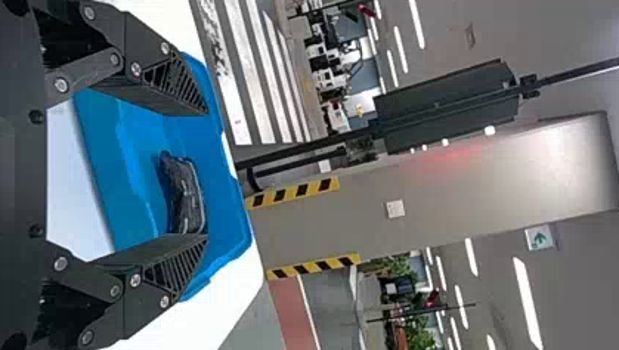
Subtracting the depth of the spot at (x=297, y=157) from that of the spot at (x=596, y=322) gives -2.3 m.
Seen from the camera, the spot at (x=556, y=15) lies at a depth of 2.4 m.
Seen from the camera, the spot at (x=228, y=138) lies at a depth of 2.6 m.
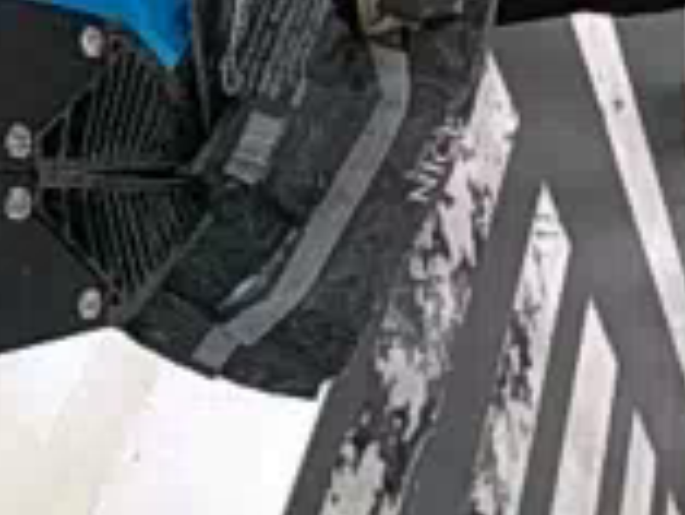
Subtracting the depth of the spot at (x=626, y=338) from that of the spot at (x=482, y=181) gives -1.6 m.
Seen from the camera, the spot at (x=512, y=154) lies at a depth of 3.2 m.
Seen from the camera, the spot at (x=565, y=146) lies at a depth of 3.7 m.
